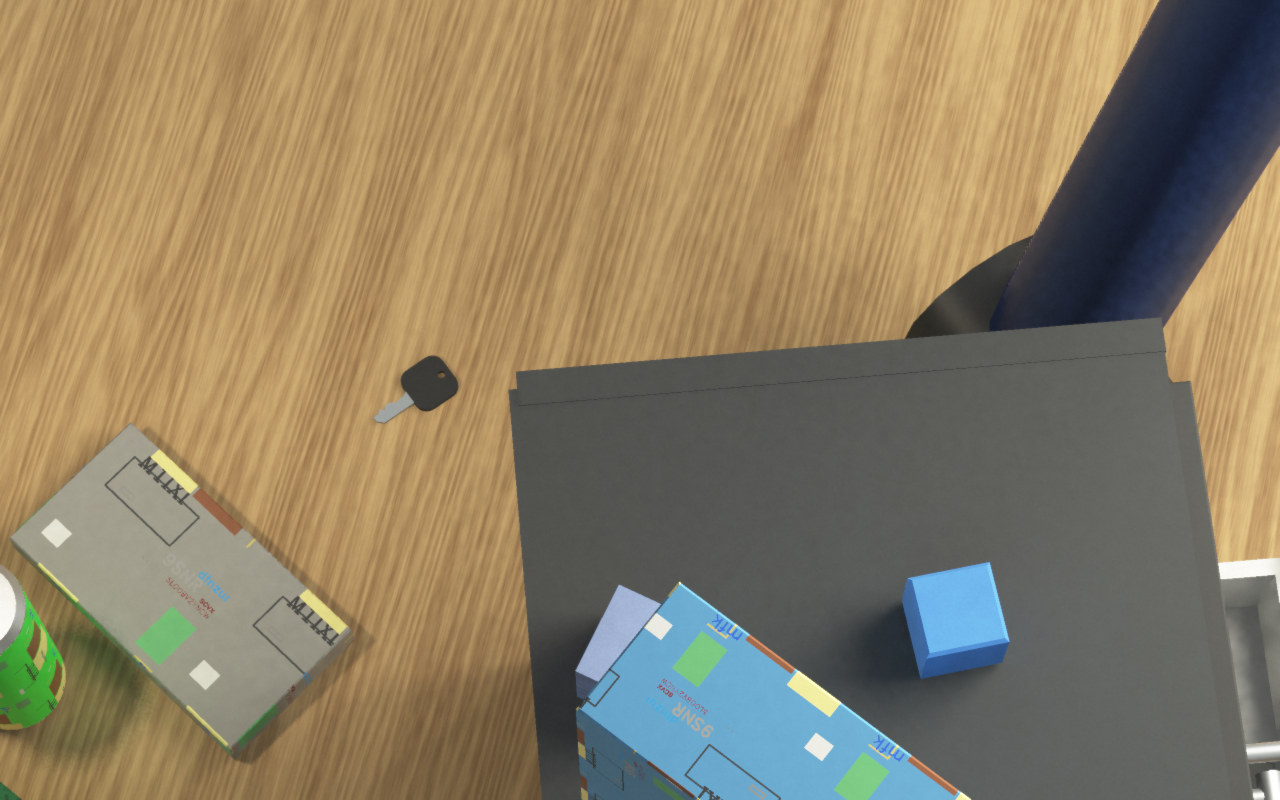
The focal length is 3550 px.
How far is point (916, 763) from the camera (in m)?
1.08
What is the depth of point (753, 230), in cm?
190.0
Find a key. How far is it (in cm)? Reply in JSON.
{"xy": [422, 388], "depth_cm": 186.6}
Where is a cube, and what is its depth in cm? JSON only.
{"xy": [955, 620], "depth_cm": 134.7}
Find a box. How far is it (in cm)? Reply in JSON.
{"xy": [182, 590], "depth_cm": 181.0}
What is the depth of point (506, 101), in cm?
192.5
